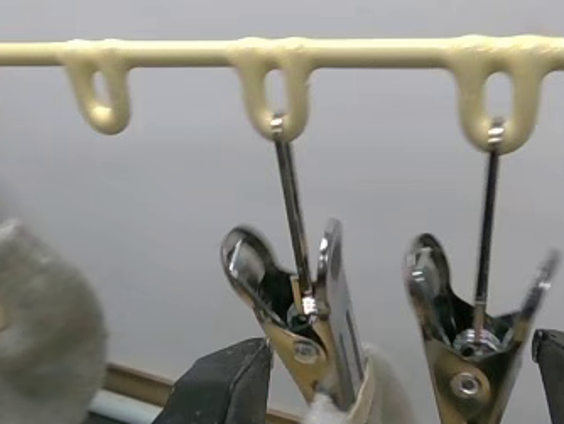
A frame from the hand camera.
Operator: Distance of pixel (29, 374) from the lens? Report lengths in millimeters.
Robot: Approximately 201 millimeters
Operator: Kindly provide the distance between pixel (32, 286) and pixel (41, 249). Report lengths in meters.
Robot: Approximately 0.011 meters
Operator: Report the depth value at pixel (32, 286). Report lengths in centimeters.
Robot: Approximately 19.5 centimeters
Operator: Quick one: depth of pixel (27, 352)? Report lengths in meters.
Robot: Approximately 0.198 meters
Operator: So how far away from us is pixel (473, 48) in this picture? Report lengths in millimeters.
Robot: Approximately 157 millimeters
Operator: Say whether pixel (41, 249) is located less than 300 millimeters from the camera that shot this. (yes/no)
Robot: Yes
